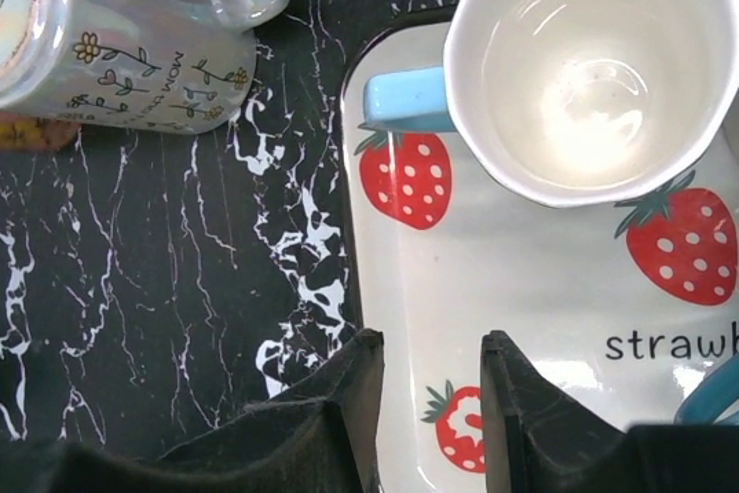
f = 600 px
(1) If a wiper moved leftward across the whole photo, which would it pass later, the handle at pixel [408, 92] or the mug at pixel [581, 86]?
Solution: The handle
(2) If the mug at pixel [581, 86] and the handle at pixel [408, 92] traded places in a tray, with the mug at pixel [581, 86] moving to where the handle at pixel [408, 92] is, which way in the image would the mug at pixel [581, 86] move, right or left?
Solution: Left
